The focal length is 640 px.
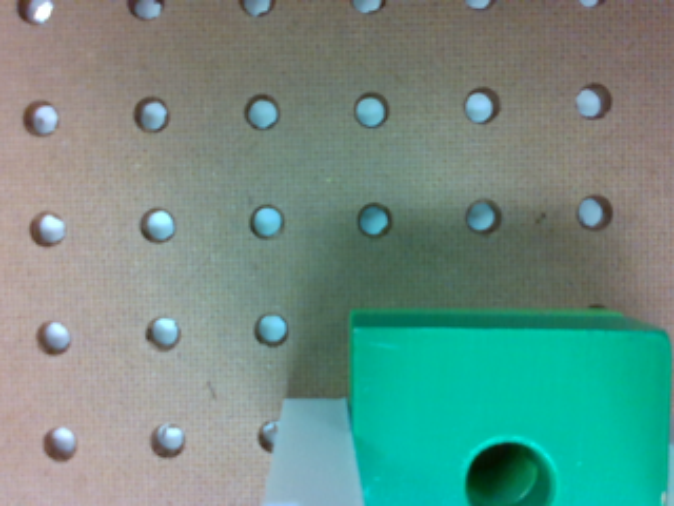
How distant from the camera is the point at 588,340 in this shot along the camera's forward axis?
0.12 metres

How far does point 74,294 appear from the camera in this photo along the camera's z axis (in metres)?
0.15

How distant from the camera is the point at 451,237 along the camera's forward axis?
15.1 centimetres

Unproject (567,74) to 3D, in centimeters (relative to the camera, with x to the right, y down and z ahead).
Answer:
(5.2, -4.0, 14.9)

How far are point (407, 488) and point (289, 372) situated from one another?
43mm

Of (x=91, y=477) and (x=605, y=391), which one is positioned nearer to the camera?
(x=605, y=391)

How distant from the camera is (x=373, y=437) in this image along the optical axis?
0.12 m

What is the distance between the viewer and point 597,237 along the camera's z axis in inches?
5.93

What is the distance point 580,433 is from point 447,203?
2.26 inches

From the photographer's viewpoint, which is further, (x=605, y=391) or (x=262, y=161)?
(x=262, y=161)

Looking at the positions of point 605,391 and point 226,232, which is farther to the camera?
point 226,232

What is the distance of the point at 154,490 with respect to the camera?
0.15 m

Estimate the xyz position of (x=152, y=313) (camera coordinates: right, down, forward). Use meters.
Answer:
(-0.044, 0.014, 0.152)

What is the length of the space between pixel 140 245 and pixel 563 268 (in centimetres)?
9.9

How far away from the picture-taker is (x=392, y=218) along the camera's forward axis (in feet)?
0.49

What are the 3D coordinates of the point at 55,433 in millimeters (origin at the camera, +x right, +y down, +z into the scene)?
(-67, 43, 154)

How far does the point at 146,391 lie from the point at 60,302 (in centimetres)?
2.9

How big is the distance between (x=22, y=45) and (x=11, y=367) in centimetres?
7.5

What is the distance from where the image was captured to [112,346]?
0.500 feet

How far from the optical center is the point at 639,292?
15.1 centimetres
